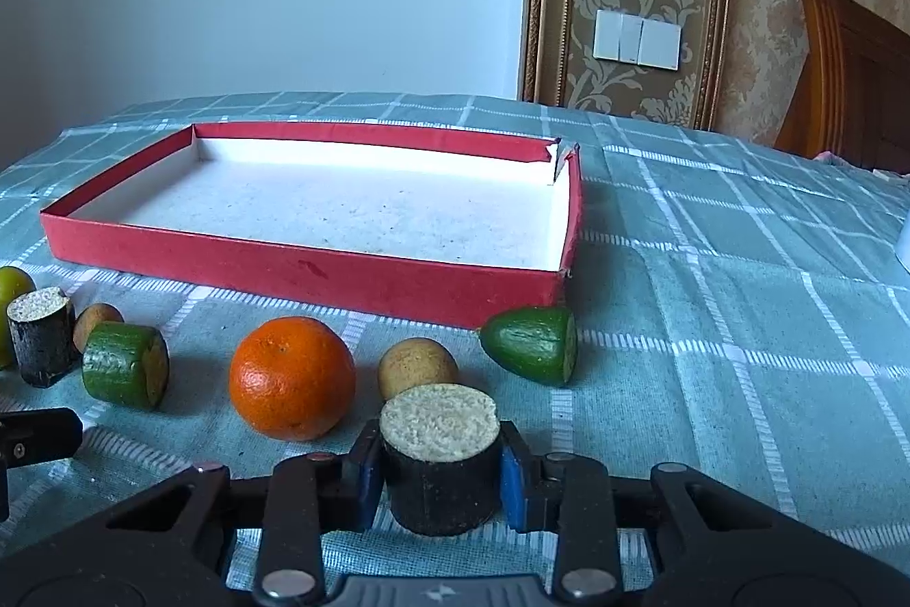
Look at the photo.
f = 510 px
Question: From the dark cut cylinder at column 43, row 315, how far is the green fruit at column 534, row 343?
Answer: 8.3 inches

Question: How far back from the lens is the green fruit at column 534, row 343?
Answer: 7.5 inches

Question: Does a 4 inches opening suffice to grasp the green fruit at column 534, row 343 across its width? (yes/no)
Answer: yes

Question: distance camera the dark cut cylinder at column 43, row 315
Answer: 6.9 inches

